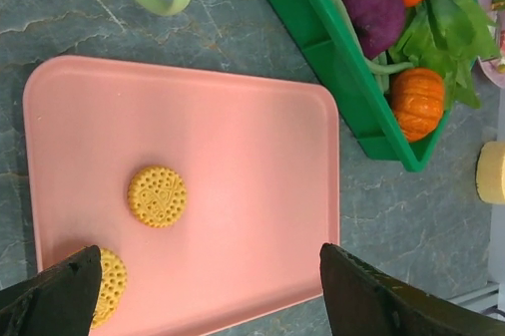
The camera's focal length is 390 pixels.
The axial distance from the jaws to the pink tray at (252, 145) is 195 mm.
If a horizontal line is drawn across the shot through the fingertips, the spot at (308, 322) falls below it.
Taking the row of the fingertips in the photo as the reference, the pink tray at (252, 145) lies above it.
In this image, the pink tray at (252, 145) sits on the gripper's right.
